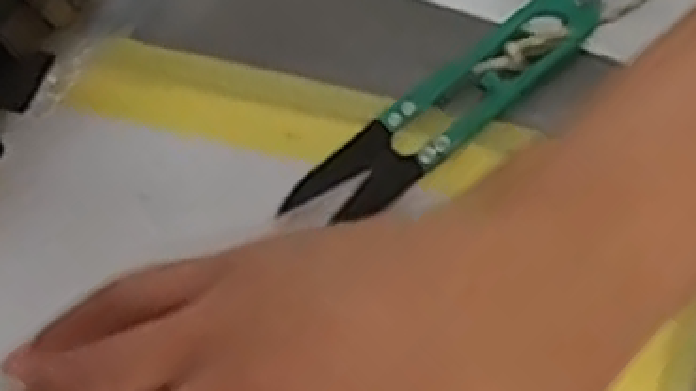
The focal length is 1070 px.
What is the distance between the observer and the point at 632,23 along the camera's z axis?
313mm

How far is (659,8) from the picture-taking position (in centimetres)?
31.2

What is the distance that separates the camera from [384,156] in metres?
0.299

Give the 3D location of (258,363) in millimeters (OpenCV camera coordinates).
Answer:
(-20, 38, 243)

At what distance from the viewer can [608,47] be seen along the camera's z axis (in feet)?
1.018

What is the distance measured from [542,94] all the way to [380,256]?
0.278 feet

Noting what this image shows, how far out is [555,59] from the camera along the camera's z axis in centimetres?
30.4

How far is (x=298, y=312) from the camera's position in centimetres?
25.1

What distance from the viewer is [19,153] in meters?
0.316

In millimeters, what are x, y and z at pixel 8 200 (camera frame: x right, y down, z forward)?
(-96, 1, 314)

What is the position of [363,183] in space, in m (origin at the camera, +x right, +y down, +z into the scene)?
(0.005, -0.003, 0.296)

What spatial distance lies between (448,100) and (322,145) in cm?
3.8

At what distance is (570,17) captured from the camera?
30.2 centimetres

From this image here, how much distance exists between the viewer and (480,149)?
0.984 feet
